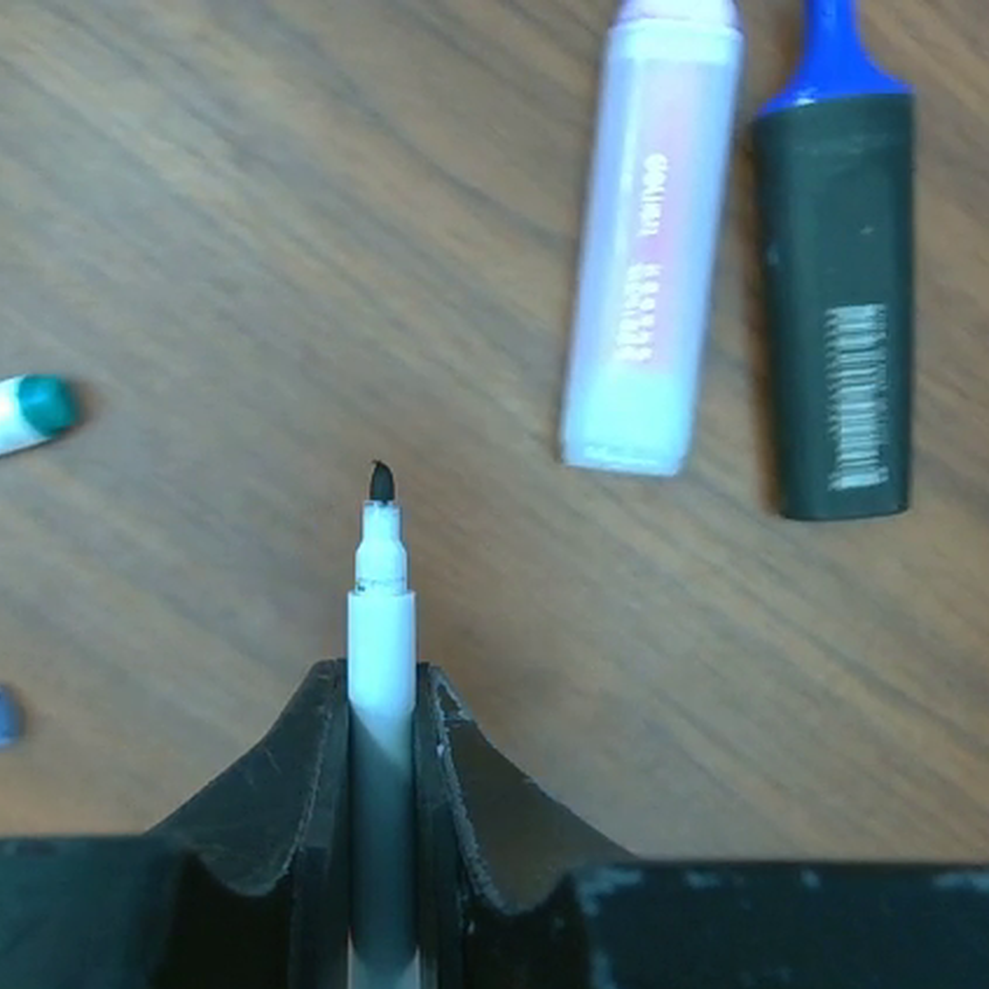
Report the distance the black highlighter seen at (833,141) lies ahead of the fingertips along the gripper's heading. Roughly is fine. Write numbers in words.
Eight centimetres.
Give me the side offset to the black highlighter, measured from the fingertips. Roughly is fine. Write numbers in words.
Right eight centimetres.
Figure out the distance from the fingertips to the slim white pen seen at (382,606). Roughly is fine. Write numbers in words.
Three centimetres.
